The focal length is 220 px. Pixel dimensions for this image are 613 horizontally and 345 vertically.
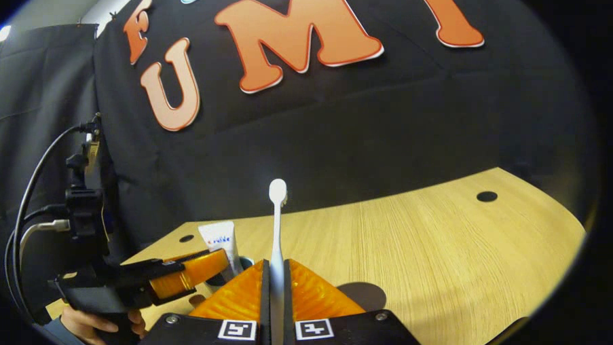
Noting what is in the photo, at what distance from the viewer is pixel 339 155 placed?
0.541 meters

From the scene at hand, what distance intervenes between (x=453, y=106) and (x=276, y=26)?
18.92 inches

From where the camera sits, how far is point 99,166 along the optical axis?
2.079 ft

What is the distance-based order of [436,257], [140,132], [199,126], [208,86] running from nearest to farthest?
[436,257] → [208,86] → [199,126] → [140,132]

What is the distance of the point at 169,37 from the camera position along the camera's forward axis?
499 millimetres

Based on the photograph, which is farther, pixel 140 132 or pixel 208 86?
pixel 140 132

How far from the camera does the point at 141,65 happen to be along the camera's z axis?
1.881ft

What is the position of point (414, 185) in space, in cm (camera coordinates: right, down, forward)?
(28.8, 4.0, 52.7)

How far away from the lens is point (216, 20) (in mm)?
438

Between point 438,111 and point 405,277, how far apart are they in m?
0.410

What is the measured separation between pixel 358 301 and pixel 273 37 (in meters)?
0.618

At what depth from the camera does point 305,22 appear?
402 mm

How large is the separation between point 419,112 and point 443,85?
0.348 feet

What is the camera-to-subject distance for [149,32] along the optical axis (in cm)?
50.6

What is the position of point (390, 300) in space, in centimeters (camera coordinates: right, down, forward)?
(11.5, 18.3, 21.8)

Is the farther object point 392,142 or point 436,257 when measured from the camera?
point 392,142

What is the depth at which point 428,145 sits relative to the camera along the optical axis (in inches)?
18.69
